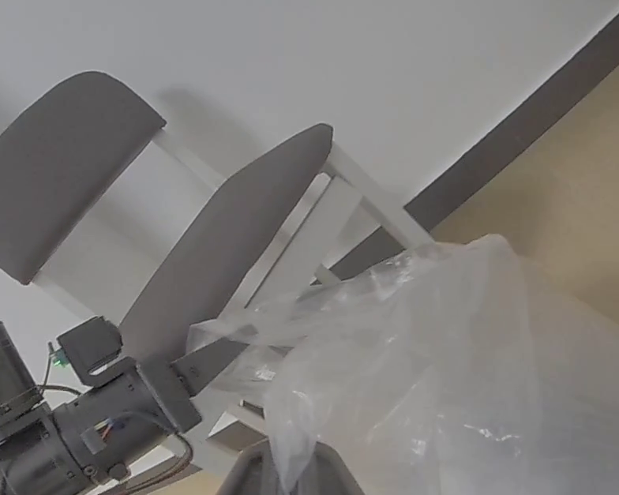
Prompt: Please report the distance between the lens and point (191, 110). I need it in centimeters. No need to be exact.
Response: The camera is 79 cm from point (191, 110).

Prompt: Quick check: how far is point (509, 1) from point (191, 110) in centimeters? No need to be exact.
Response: Looks like 67 cm.

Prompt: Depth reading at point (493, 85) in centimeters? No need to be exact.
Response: Estimated at 77 cm.

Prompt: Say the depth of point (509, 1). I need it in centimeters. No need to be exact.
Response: Close to 67 cm.

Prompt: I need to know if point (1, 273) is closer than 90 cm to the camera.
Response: yes

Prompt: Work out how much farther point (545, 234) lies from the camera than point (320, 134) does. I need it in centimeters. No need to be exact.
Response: 24 cm more distance.

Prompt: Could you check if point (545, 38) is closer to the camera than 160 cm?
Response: yes

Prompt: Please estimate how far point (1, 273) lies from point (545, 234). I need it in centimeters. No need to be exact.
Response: I'd say 101 cm.

